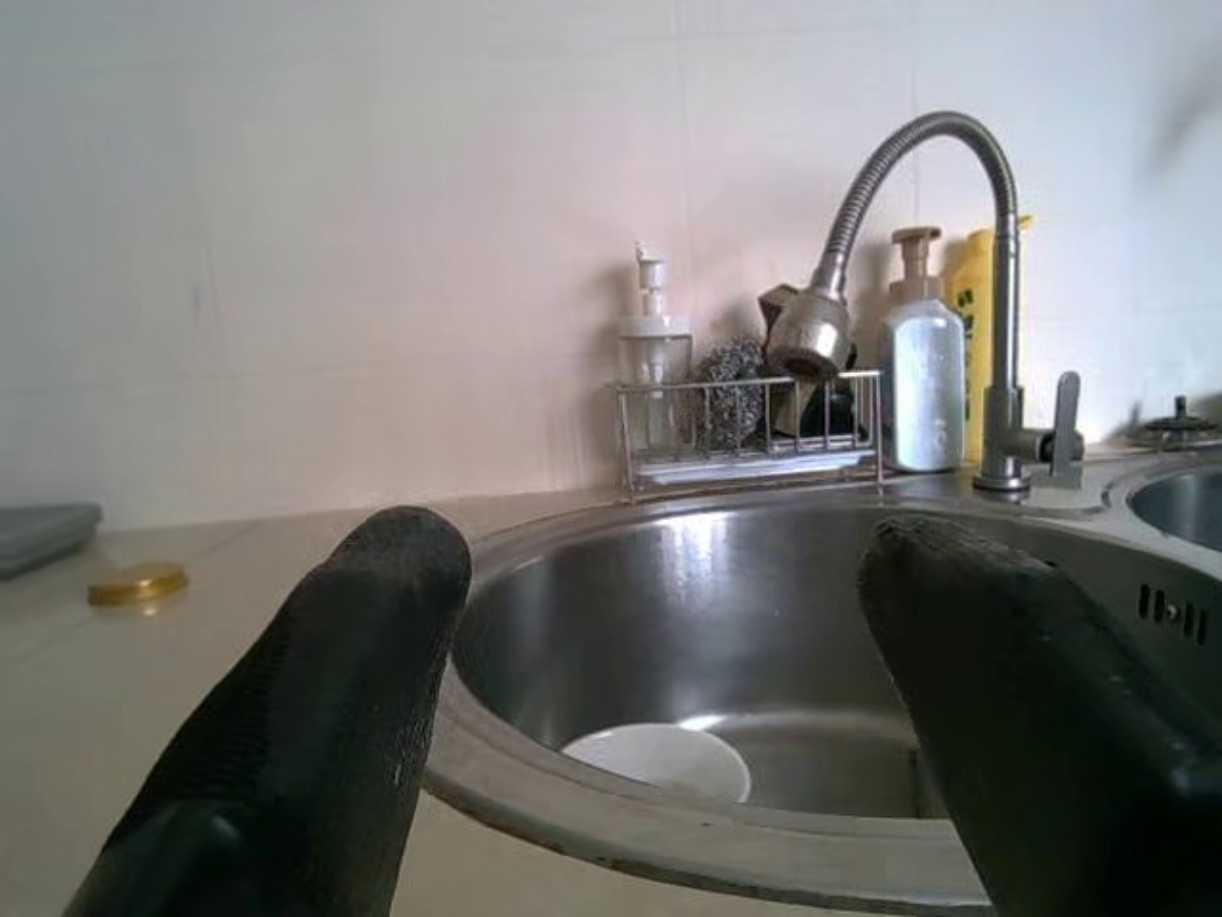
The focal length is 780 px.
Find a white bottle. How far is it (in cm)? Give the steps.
Position in the image: (923, 333)
Endpoints: (917, 228), (925, 470)
Size in the image = √((925 - 917)² + (470 - 228)²) = 242 px
True size ≈ 18.5 cm
Distance from the camera = focal length × true size / size in the image = 780 × 18.5 / 242 = 59.6 cm
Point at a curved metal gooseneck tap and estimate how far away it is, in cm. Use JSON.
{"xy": [808, 342], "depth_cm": 39.3}
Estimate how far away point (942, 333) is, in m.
0.583
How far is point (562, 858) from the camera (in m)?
0.197
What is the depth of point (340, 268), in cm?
60.1
